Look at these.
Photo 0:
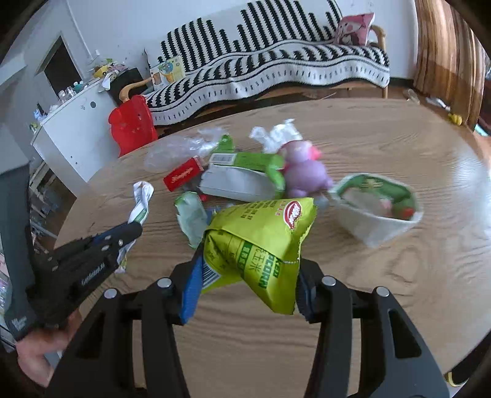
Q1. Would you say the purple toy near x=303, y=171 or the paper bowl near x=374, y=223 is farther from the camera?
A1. It's the purple toy.

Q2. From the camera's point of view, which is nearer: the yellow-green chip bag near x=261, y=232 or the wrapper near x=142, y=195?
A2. The yellow-green chip bag.

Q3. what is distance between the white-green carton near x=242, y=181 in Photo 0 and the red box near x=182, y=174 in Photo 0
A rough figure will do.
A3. The distance is about 3 inches.

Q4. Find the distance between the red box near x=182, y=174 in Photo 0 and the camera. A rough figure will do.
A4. Depth: 9 inches.

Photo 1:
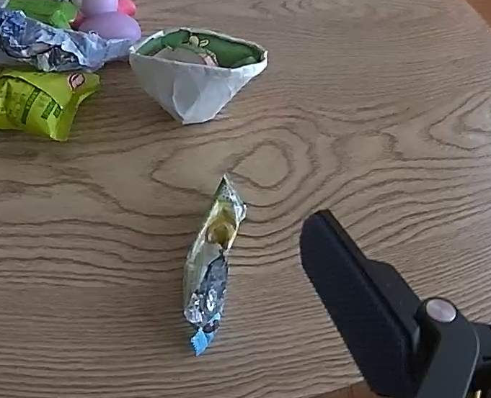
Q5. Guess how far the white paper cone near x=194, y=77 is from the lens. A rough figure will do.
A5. I'd estimate 10 inches.

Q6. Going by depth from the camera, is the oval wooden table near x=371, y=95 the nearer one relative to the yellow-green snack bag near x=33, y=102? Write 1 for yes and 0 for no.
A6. 0

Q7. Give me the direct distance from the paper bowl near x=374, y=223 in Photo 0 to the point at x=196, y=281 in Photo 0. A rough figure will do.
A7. About 5 inches apart.

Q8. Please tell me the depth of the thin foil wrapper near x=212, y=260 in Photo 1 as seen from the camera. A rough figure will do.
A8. 9 inches from the camera.

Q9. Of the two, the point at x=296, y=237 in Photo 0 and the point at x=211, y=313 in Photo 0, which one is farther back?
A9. The point at x=211, y=313 in Photo 0 is more distant.

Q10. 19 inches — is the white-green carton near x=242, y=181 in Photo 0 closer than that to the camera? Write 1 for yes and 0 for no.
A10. 1

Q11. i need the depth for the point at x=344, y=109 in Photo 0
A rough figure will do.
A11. Roughly 13 inches from the viewpoint.

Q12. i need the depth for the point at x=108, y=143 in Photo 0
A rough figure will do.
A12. It's roughly 48 inches from the lens.

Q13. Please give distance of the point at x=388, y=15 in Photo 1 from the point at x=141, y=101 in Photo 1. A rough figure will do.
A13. About 11 inches.

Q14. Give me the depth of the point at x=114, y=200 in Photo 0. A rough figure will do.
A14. That's 14 inches.

